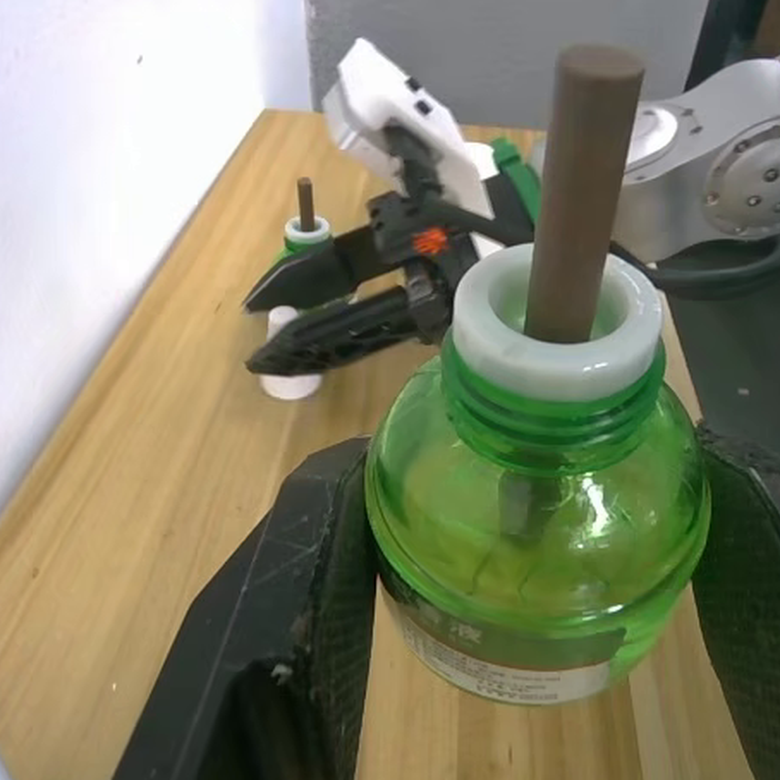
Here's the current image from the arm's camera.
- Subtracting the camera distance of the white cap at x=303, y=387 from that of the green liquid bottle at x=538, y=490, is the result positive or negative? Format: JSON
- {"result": "negative"}
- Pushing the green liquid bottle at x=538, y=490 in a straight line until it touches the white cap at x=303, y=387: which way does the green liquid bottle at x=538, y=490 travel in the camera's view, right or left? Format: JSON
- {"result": "left"}
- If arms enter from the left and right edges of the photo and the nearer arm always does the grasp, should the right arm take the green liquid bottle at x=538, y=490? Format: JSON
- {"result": "yes"}
